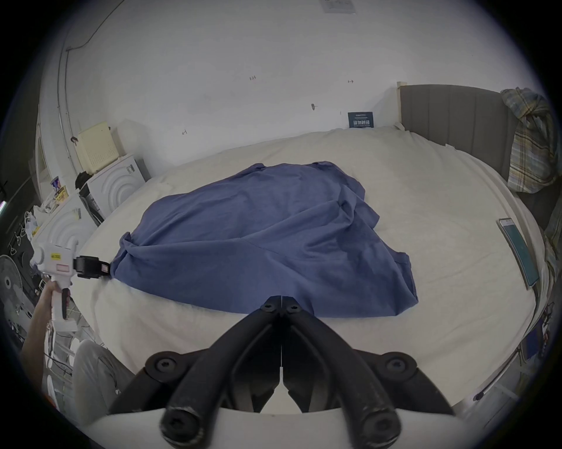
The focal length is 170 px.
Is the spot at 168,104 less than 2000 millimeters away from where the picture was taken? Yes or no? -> Yes.
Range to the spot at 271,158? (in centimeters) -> About 59.0 centimeters.
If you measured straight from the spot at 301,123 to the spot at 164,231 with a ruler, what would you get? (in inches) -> About 39.4 inches.
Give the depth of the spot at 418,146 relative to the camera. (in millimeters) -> About 441 millimeters.
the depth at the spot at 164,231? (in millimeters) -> About 341 millimeters.
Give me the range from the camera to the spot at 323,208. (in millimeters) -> About 223 millimeters.
